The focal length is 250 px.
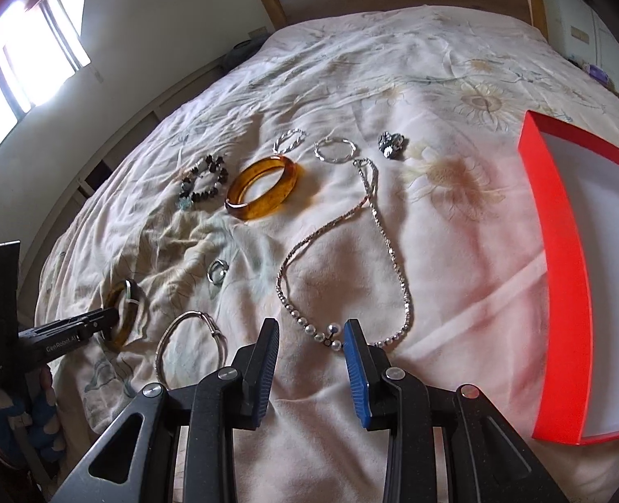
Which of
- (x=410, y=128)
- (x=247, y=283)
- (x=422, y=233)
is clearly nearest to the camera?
(x=422, y=233)

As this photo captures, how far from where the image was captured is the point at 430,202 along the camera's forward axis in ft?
0.50

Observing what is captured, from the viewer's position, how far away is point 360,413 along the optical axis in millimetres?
68

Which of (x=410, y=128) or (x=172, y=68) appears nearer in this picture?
(x=410, y=128)

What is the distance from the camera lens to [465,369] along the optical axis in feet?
0.31

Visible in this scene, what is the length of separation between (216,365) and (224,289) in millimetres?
55

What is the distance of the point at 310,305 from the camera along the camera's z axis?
14.1cm

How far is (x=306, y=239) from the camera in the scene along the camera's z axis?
0.16 meters

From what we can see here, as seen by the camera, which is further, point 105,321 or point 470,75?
point 470,75

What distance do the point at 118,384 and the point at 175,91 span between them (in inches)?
69.94

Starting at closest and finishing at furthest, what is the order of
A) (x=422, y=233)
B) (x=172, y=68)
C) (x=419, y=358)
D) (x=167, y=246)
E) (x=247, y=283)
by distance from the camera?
1. (x=419, y=358)
2. (x=422, y=233)
3. (x=247, y=283)
4. (x=167, y=246)
5. (x=172, y=68)

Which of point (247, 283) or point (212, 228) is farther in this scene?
point (212, 228)

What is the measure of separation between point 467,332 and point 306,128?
254 millimetres

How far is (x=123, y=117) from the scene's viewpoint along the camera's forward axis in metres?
1.01

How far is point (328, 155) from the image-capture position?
8.89 inches

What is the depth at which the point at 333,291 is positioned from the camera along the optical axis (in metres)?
0.14

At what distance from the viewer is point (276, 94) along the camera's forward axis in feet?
1.05

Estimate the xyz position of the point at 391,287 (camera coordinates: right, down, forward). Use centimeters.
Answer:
(4.7, 2.0, 13.6)

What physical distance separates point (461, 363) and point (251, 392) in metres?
0.10

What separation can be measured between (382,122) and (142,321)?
30.4 cm

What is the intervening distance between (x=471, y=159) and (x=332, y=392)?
19.2cm

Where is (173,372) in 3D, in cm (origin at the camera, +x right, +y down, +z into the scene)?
(-10.0, 8.8, 15.1)

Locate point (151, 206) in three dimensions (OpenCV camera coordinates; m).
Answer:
(-0.191, -0.056, 0.260)
